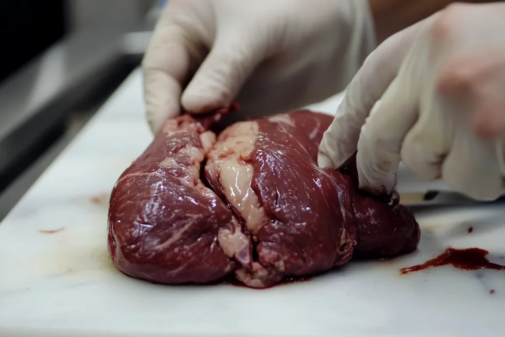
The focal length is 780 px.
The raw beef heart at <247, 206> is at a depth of 401mm.
